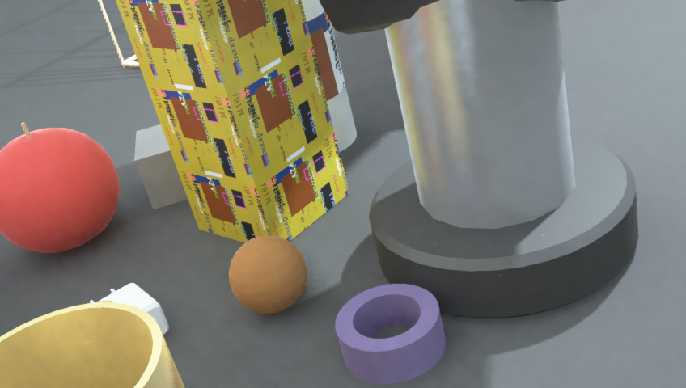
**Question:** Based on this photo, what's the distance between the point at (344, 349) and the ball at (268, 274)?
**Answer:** Around 6.0 centimetres.

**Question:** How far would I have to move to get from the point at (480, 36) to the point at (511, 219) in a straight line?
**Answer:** Around 9.2 centimetres.

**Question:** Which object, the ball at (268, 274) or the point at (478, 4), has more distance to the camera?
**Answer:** The ball at (268, 274).

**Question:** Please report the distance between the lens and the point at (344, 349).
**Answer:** Around 37.3 centimetres.

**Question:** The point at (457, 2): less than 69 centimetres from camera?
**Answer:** Yep.

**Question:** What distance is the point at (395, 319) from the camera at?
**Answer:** Around 39.9 centimetres.

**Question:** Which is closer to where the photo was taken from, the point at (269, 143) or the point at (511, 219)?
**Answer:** The point at (511, 219).

